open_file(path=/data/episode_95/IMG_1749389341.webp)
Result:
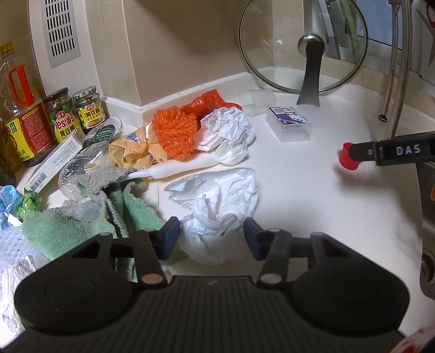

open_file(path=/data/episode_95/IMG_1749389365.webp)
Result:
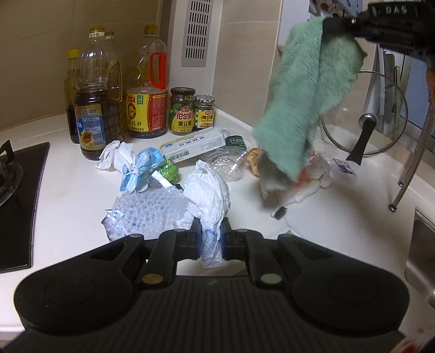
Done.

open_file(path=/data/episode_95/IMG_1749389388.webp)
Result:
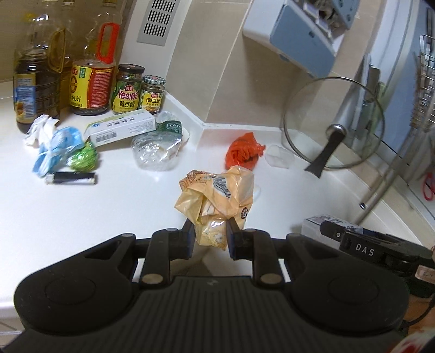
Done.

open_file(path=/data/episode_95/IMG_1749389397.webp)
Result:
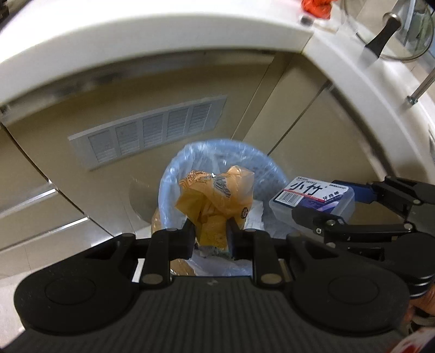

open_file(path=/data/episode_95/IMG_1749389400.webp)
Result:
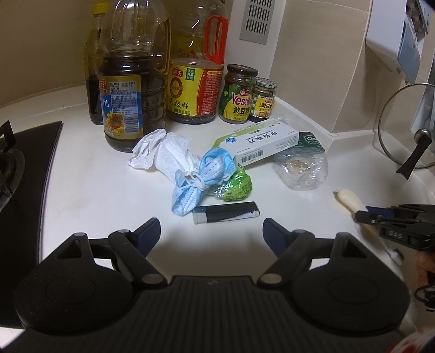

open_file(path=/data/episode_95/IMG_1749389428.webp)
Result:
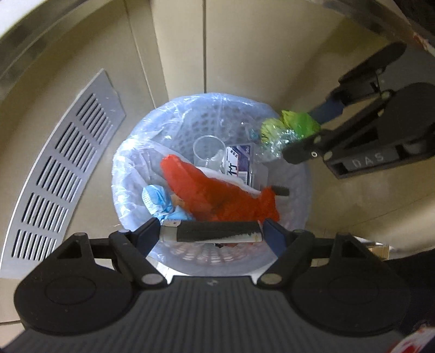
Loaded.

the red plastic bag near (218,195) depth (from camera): 242 mm.
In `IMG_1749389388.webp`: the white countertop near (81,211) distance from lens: 220 mm.
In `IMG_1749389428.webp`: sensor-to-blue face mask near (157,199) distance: 247 mm.
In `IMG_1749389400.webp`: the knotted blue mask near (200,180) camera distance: 222 mm.
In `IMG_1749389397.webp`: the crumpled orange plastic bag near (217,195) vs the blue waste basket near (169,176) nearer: The crumpled orange plastic bag.
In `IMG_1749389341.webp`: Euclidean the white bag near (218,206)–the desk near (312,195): 127 mm.
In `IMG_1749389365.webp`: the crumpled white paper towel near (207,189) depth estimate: 163 mm.
